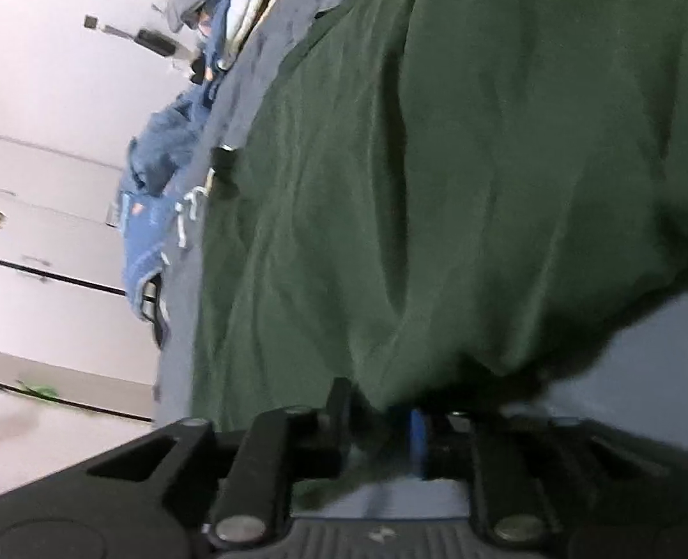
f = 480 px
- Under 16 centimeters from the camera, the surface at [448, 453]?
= Yes
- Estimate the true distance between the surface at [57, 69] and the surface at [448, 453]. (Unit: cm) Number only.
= 245.0
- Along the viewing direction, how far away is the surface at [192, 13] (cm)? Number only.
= 94.6
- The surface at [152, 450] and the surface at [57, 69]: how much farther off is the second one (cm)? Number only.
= 173.0
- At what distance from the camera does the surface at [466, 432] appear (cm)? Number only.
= 9.4
